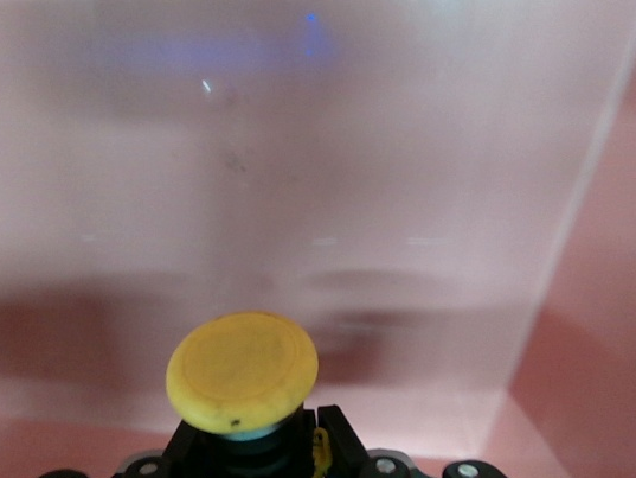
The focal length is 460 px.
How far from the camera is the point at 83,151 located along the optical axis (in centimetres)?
14.8

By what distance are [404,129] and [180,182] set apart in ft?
0.242

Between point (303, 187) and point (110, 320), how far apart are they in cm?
10.0

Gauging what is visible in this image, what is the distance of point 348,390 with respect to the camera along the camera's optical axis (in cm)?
19.4

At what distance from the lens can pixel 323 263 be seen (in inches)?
6.47

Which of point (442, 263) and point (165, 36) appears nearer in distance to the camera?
point (165, 36)

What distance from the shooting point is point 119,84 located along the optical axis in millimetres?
137

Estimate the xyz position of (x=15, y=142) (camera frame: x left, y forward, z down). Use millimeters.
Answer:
(100, 147, -32)

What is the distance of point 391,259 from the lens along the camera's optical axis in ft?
0.531

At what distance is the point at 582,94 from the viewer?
0.435 feet

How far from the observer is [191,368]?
0.125 metres

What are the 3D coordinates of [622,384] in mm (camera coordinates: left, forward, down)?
(-80, 122, 38)

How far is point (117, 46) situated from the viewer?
132mm

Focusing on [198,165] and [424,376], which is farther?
[424,376]

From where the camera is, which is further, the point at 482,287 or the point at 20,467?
the point at 20,467

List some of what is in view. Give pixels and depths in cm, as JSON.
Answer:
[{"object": "button", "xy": [242, 375], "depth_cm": 12.4}]

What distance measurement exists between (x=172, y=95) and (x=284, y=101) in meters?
0.034

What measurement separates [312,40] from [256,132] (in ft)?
0.102
